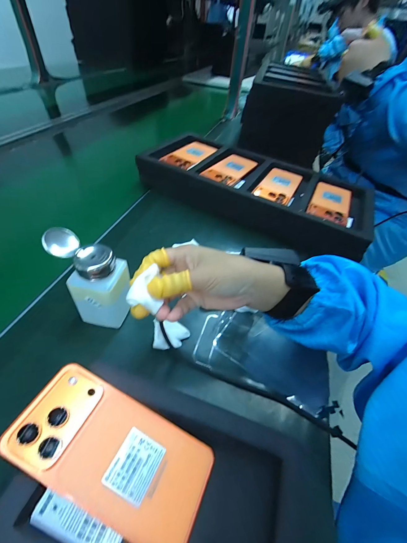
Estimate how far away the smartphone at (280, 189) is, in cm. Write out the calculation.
Edge pixels: (257, 184), (293, 196)
Physical span across the line of sight: about 8.4 cm
Span in the image = sqrt((293 - 257)^2 + (196 - 184)^2) = 38 px
Focal length: about 240 px
Depth = focal length * physical span / span in the image = 240 * 8.4 / 38 = 53.1 cm
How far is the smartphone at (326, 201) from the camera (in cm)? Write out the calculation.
Edge pixels: (307, 206), (352, 221)
Physical span across the line of sight: about 9.6 cm
Span in the image = sqrt((352 - 307)^2 + (221 - 206)^2) = 47 px
Depth = focal length * physical span / span in the image = 240 * 9.6 / 47 = 49.0 cm
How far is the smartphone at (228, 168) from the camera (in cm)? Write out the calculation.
Edge pixels: (199, 174), (258, 164)
Physical span across the line of sight: about 13.5 cm
Span in the image = sqrt((258 - 199)^2 + (174 - 164)^2) = 60 px
Depth = focal length * physical span / span in the image = 240 * 13.5 / 60 = 54.0 cm
